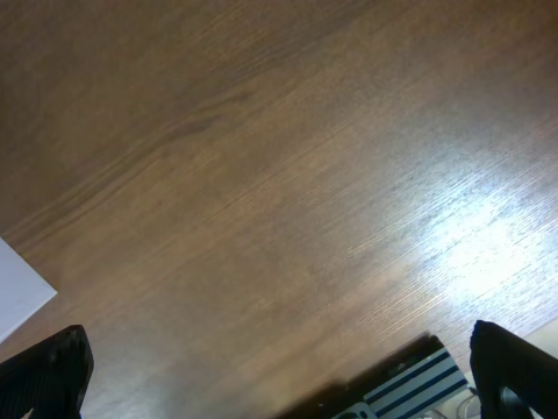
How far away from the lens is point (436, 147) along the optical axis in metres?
0.370

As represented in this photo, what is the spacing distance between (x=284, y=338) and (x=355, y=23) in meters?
0.320

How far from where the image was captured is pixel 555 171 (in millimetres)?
381

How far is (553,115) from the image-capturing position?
1.211 ft

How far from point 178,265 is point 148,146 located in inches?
4.84

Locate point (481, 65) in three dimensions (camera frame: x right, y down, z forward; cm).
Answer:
(19.1, -13.5, 35.6)

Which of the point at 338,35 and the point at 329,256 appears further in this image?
the point at 329,256

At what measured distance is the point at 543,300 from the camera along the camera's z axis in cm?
41.0

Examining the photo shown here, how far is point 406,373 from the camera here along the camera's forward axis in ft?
1.304

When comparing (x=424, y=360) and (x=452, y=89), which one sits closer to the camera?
(x=452, y=89)

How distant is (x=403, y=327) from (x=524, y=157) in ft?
0.696

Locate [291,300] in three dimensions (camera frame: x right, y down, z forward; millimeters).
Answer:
(13, 96, 397)

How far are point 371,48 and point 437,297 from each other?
0.262 metres

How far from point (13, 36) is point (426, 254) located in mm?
445

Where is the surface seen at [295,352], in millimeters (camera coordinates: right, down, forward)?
(18, 155, 410)

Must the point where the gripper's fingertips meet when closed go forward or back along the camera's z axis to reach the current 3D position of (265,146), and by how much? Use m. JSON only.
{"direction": "forward", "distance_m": 0.268}

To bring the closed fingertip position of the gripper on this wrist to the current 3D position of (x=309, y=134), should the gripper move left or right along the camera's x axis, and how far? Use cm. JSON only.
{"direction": "right", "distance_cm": 3.2}

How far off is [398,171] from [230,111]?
17.3 cm

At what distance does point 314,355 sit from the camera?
41.2cm

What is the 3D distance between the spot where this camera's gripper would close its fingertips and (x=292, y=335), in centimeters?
32.7

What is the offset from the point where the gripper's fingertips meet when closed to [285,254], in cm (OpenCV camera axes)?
(0.9, 1.1, 29.1)

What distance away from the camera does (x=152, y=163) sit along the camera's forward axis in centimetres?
36.1

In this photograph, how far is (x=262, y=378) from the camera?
1.362 ft

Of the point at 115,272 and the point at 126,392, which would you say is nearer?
the point at 115,272

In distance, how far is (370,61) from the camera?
0.351m
